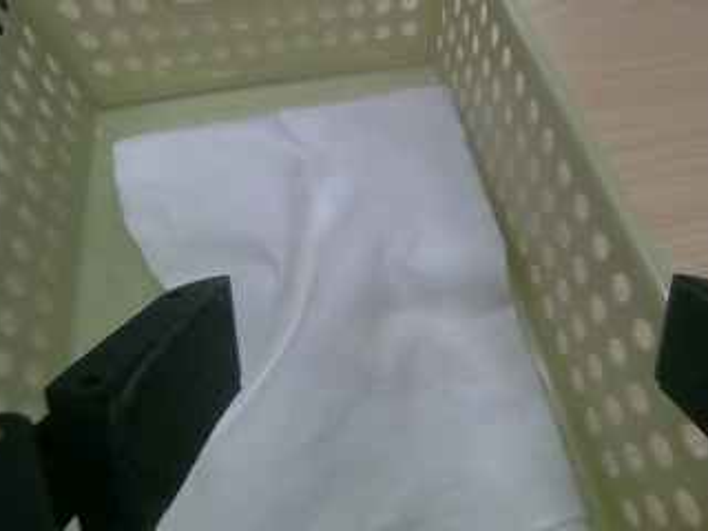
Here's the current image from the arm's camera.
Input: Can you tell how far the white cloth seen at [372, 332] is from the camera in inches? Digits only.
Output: 7.3
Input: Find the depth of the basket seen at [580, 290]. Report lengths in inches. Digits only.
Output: 6.2
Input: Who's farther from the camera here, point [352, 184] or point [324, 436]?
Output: point [352, 184]
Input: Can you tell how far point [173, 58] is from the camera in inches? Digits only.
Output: 10.4
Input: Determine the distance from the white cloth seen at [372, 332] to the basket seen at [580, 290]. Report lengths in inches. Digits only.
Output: 3.0
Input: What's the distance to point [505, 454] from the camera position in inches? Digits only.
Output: 6.6
